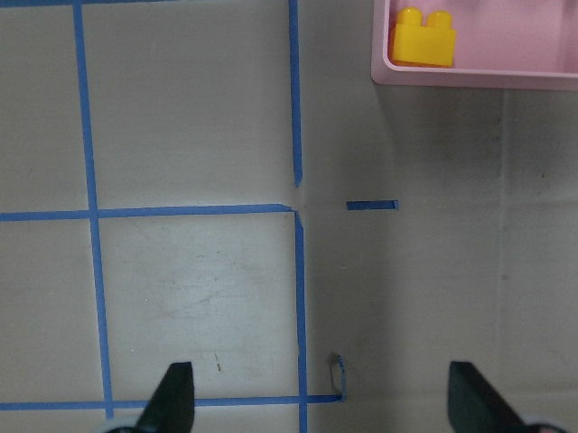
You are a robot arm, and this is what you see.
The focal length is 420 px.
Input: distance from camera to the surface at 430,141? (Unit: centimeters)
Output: ~48.3 cm
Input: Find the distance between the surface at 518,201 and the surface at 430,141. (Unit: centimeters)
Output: ~12.8 cm
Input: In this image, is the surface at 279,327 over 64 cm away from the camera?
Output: no
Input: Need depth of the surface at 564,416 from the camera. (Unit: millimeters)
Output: ~522 mm
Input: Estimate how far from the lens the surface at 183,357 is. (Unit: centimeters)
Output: ~51.1 cm
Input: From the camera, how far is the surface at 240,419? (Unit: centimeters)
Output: ~52.0 cm
